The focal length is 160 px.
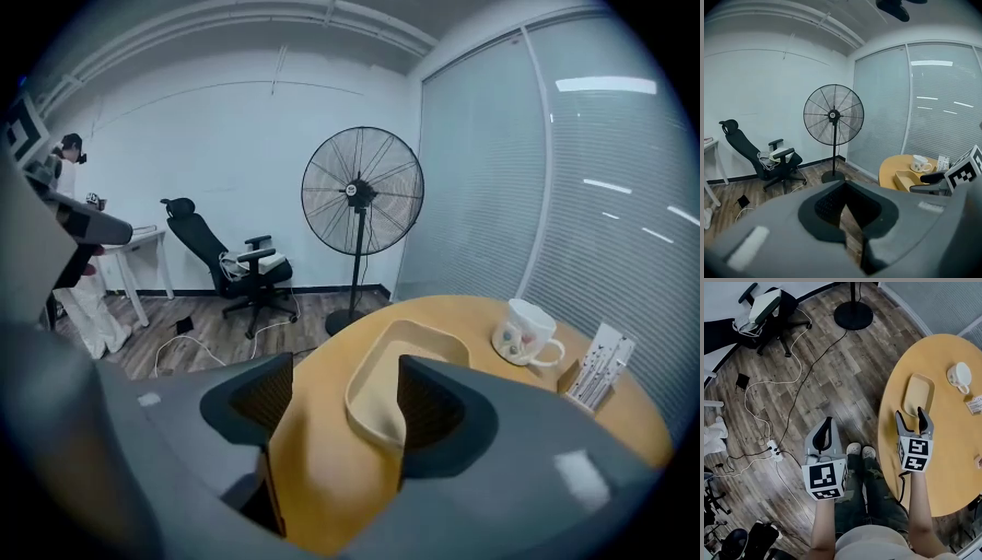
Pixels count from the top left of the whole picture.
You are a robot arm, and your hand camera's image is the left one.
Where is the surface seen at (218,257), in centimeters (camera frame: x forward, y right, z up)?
(98.5, -92.8, 14.7)

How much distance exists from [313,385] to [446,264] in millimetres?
1184

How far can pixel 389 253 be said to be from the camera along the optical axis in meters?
1.712

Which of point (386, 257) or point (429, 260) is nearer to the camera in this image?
point (429, 260)

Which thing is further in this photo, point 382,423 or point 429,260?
point 429,260

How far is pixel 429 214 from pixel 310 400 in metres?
1.396

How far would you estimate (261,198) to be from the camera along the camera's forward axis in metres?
1.237

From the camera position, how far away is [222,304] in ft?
4.389

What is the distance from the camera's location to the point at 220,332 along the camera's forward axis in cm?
104.0

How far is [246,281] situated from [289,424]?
108.4 cm

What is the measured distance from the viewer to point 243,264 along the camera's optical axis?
1.041 metres

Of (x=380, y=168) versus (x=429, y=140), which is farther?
(x=429, y=140)

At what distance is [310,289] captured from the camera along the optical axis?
1.708 m

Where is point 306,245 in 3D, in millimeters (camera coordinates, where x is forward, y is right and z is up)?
(1510, -405, 308)

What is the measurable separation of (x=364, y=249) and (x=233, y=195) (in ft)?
3.967

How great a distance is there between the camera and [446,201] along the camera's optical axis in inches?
40.03

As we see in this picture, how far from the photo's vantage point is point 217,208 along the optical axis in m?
1.149
